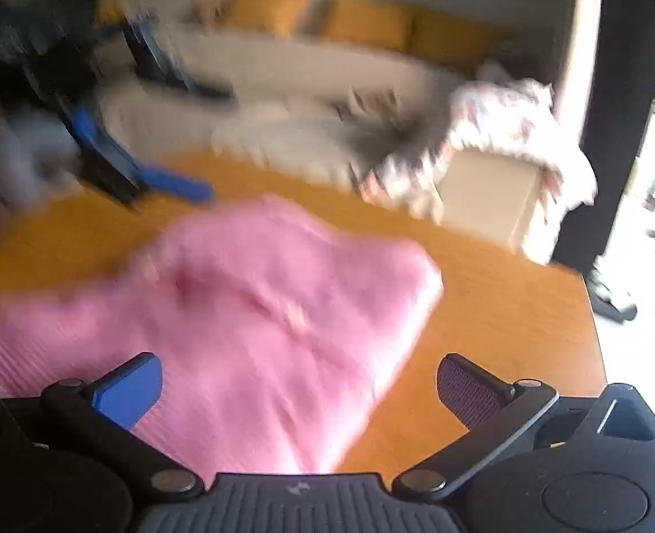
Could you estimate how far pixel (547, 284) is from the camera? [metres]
about 0.443 m
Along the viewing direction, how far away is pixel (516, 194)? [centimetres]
about 87.7 cm
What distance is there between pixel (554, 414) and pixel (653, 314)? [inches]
about 91.0 in
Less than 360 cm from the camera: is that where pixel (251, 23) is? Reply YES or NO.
YES
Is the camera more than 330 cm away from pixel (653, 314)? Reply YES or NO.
NO
